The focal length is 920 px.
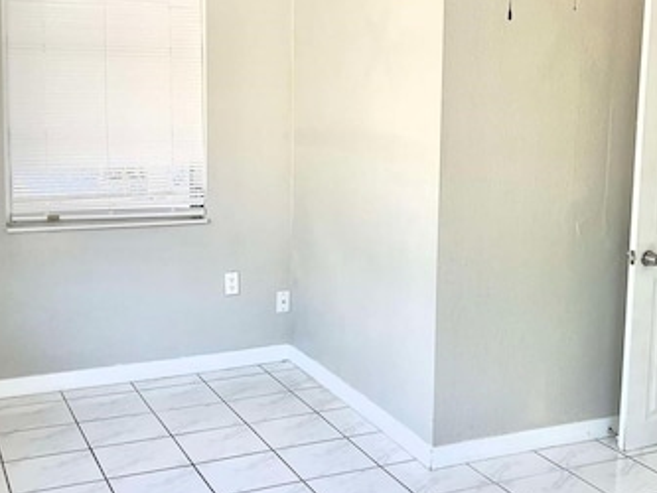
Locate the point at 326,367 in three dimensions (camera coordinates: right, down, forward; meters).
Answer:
(0.00, 0.59, 4.53)

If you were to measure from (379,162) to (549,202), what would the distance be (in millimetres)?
738

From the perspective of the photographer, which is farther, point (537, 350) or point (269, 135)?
point (269, 135)

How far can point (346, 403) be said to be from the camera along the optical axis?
429 centimetres

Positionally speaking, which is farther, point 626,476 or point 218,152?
point 218,152

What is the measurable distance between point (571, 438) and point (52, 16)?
2.95m

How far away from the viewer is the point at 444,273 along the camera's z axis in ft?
11.4

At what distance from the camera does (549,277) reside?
3667 millimetres

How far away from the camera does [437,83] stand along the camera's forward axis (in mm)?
3360

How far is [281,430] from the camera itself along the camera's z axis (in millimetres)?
4004

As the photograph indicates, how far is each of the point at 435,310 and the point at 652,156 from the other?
3.42ft

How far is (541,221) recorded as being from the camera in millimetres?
3608

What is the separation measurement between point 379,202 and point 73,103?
1.52 meters

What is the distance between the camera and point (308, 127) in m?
4.55

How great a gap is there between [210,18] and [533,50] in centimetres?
174

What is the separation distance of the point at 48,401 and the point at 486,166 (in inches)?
90.9

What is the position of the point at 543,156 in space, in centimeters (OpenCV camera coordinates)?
(85, -35, 355)

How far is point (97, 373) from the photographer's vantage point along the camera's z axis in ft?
15.0

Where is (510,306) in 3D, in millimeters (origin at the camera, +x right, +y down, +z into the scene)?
(725, 240, 3625)

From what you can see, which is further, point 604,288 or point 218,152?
point 218,152

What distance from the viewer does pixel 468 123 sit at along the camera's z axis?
11.2 ft
